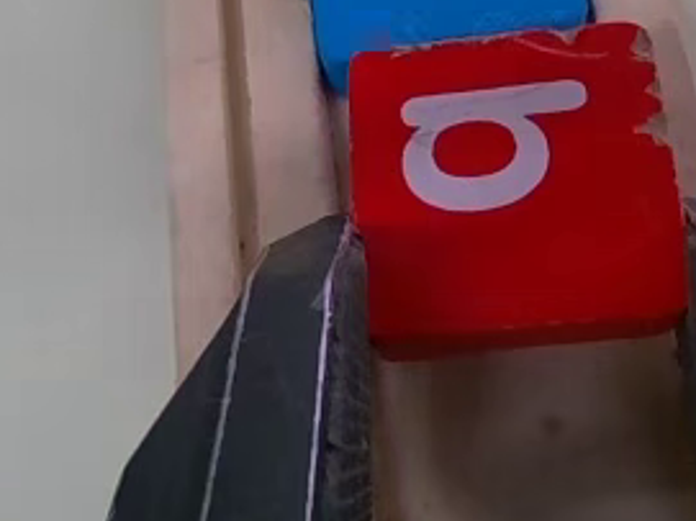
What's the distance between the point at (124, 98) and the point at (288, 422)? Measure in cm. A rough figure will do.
7 cm
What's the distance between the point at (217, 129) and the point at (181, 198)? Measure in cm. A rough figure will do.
1 cm
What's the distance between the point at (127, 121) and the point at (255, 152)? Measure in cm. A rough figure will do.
2 cm
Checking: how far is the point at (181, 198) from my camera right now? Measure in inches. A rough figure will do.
4 in
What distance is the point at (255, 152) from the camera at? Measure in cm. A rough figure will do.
11 cm
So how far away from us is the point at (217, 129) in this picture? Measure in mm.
114 mm
